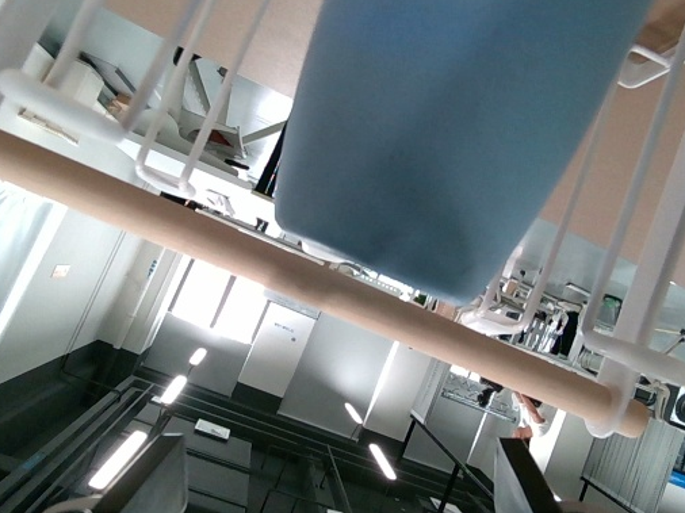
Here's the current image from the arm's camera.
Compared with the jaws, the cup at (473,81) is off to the right.
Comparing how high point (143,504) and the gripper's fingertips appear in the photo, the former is lower.
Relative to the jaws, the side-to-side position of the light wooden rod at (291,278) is 1.5 centimetres left.
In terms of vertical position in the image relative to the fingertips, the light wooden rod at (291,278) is further up.
